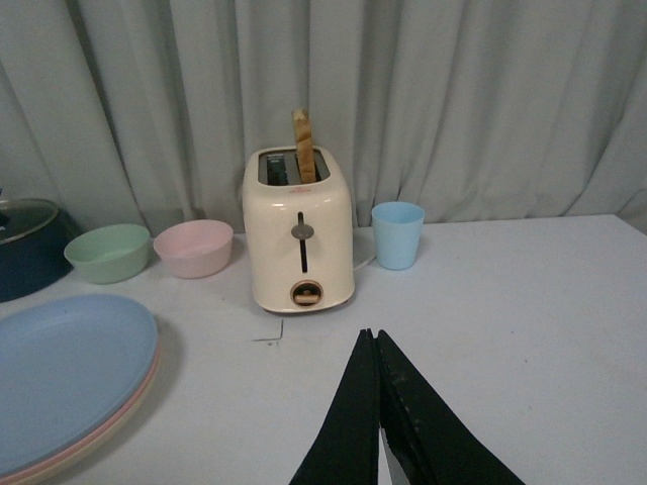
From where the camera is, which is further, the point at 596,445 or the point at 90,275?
the point at 90,275

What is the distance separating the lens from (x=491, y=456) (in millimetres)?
61

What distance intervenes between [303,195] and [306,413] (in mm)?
225

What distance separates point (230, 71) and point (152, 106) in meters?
0.123

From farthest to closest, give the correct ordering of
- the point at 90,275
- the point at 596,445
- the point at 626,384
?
the point at 90,275 → the point at 626,384 → the point at 596,445

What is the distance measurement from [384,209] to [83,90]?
45.8 centimetres

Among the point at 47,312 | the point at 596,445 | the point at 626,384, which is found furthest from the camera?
the point at 47,312

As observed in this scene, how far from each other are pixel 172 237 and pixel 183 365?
26.5 cm

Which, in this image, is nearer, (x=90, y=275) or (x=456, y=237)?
(x=90, y=275)

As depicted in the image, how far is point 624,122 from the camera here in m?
0.622

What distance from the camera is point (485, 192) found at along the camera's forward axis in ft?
2.277

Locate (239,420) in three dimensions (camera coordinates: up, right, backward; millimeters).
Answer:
(-166, -81, -383)

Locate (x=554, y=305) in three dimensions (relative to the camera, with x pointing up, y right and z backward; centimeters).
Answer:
(-7.6, 30.2, -52.3)

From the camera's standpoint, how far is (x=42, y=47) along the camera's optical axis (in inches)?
20.41

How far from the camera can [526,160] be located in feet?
2.165

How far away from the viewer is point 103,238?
0.653 m

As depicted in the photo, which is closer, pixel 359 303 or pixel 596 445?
pixel 596 445

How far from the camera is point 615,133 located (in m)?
0.634

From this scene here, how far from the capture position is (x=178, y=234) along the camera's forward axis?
25.85 inches

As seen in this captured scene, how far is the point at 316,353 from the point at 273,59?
394mm

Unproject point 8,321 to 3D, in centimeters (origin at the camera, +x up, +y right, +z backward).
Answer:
(-9.1, -38.4, -48.6)

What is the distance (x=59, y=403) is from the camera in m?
0.404

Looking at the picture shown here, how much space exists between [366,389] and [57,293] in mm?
643
